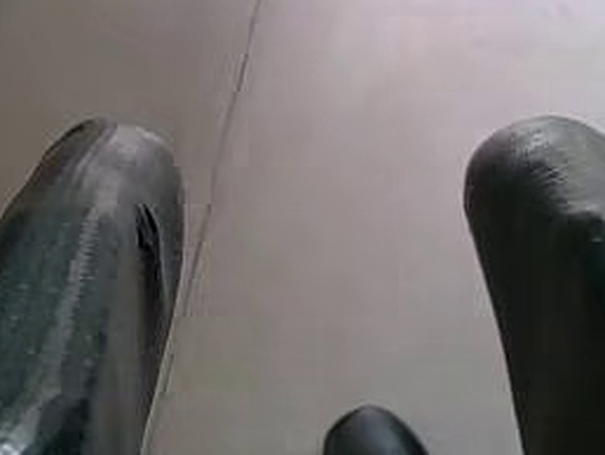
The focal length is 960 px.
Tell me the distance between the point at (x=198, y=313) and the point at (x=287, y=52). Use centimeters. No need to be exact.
20
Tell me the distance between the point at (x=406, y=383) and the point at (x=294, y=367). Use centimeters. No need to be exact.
8
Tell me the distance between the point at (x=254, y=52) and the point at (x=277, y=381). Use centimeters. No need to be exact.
24
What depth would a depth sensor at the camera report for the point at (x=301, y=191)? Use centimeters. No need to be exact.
69
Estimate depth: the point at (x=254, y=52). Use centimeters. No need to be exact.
71
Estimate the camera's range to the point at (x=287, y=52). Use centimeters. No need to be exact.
71
